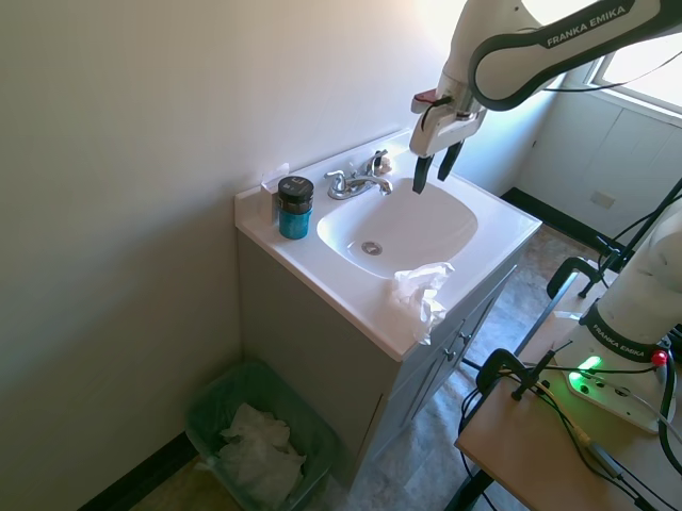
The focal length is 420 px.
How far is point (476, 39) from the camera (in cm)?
64.7
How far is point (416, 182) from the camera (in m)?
0.825
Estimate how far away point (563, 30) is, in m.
0.518
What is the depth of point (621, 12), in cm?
48.4
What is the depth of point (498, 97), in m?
0.585
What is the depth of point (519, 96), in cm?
57.5
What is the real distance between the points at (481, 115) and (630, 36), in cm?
32.7
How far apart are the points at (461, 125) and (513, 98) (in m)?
0.198
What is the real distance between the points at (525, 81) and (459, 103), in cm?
15.9
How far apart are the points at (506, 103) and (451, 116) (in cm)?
14.4
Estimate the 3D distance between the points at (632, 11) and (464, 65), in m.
0.240
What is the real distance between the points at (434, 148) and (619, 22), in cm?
31.1
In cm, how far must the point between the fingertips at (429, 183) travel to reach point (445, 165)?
5.0
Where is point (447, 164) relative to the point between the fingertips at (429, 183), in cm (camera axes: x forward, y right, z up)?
0.0, 3.5, 3.9
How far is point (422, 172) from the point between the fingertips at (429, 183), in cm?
7.3
